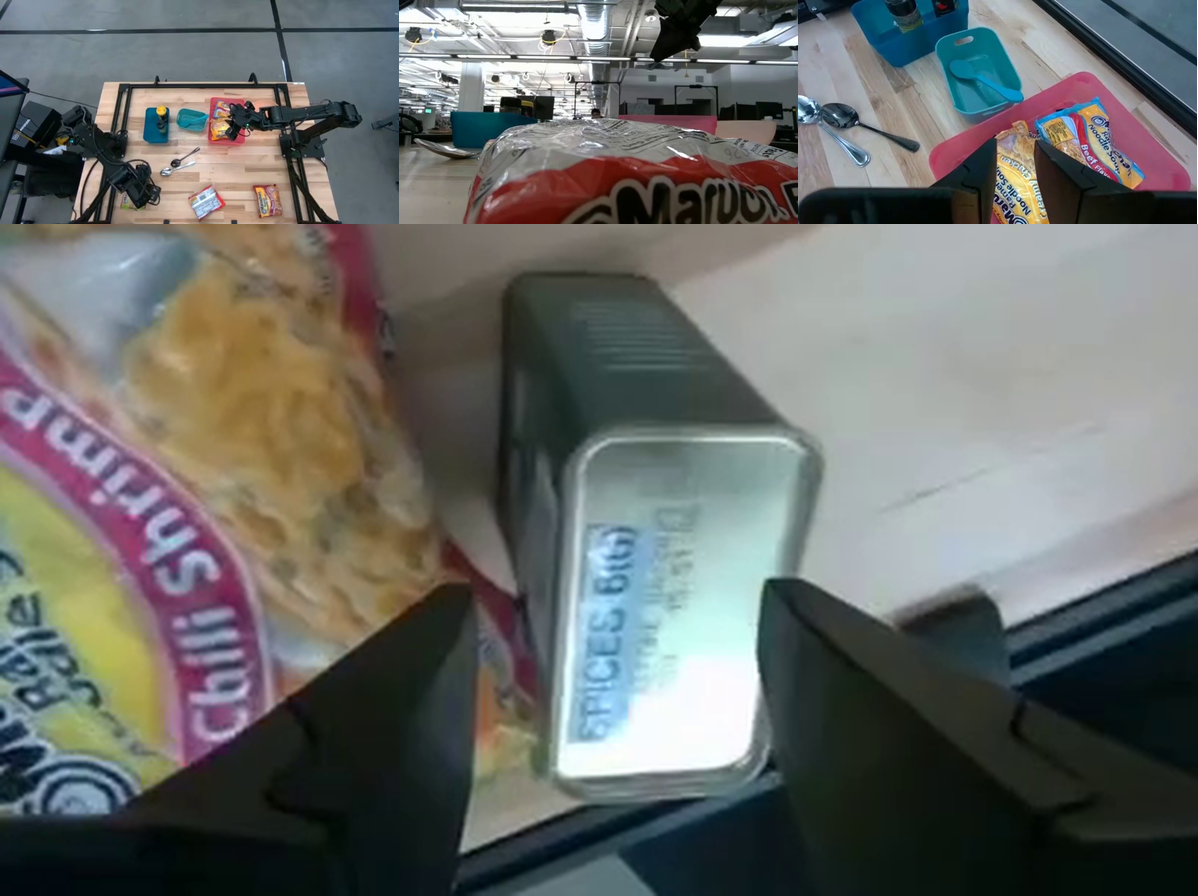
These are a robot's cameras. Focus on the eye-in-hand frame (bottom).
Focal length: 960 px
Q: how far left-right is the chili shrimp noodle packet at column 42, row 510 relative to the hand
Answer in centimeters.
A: 8.8 left
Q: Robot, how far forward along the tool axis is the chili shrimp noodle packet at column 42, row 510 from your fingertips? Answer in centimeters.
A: 3.8
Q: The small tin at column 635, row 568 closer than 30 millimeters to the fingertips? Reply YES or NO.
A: YES
